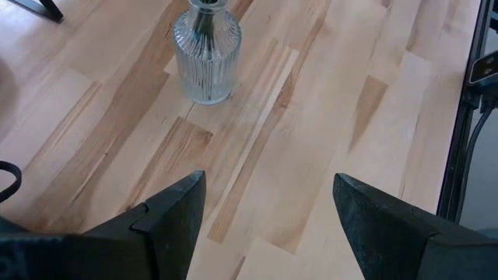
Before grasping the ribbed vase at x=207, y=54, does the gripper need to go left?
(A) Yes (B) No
(A) Yes
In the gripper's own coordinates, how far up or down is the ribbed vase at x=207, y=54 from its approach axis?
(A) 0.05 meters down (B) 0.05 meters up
(B) 0.05 meters up
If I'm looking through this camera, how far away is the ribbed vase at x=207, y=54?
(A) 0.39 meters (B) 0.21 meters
(B) 0.21 meters
